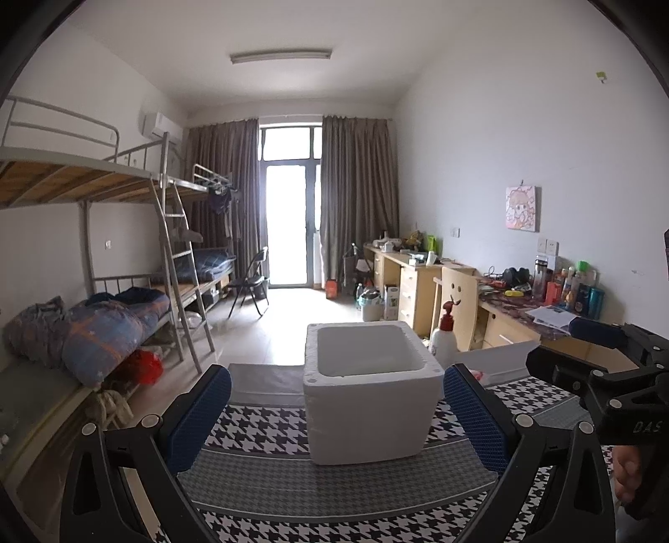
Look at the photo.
Find the distance between the black-and-white houndstooth cloth near 267,422 and the camera. -> roughly 40 cm
Checking: how far is the spot at 269,166 from the spot at 251,110? -> roughly 103 cm
Estimate how far from the lens the spot at 333,468 is. -> roughly 31 cm
how far is the white foam box near 368,401 from the spot at 316,224 in real life -> roughly 375 cm
